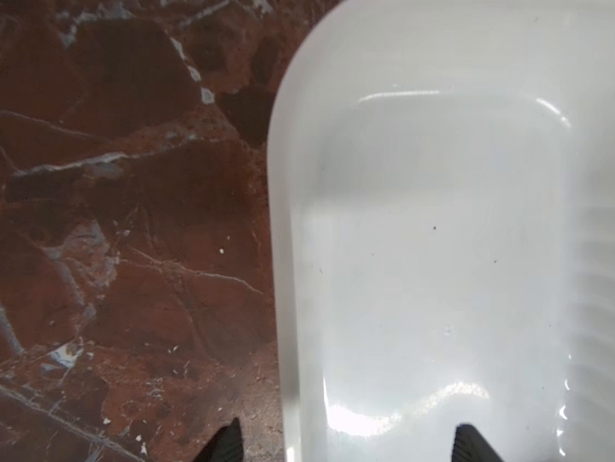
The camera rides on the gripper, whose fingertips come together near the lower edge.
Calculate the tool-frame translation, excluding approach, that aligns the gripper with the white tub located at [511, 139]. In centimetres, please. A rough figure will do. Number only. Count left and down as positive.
[-8, -5]
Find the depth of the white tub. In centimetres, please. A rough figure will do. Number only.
18
